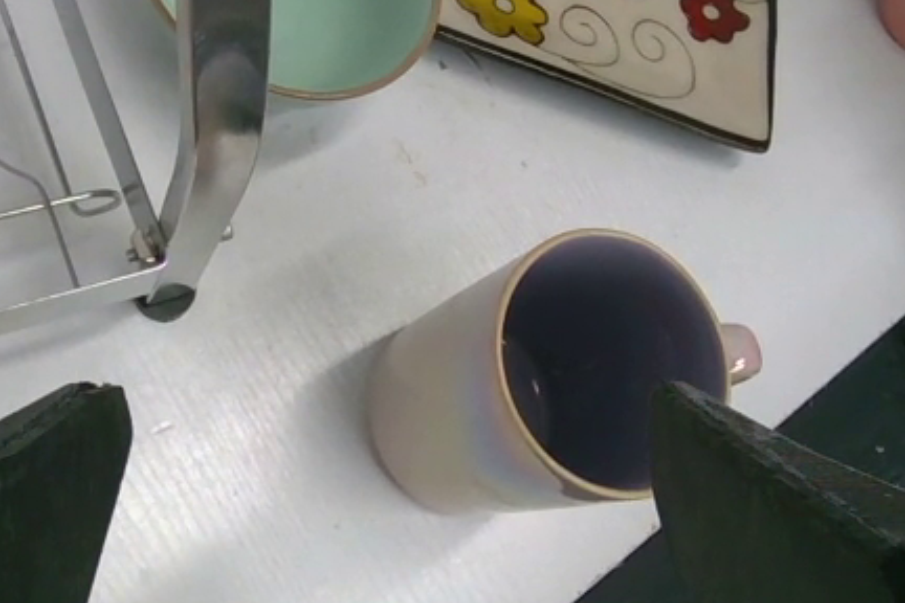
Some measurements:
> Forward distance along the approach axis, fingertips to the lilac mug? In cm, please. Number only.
13
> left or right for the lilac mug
right
